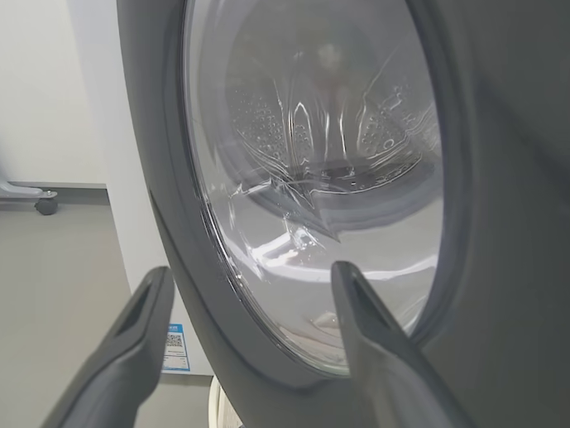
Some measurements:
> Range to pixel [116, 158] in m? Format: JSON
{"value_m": 0.47}
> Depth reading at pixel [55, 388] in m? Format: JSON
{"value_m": 0.63}
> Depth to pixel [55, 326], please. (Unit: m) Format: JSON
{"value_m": 0.75}
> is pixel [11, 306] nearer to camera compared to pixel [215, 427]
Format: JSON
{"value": false}
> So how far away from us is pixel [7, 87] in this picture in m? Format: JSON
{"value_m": 1.03}
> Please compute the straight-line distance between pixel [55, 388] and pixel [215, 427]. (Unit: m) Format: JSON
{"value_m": 0.37}
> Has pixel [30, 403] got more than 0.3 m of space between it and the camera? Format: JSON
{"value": true}
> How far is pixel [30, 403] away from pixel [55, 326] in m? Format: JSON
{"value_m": 0.18}
